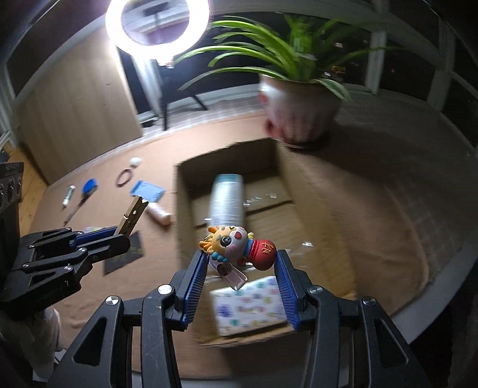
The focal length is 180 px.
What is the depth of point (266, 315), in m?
0.17
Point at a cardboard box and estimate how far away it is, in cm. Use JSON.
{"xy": [284, 212], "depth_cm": 27.0}
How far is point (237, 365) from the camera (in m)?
0.16
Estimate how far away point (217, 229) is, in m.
0.12
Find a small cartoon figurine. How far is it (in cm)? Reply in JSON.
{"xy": [229, 244], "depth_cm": 11.0}
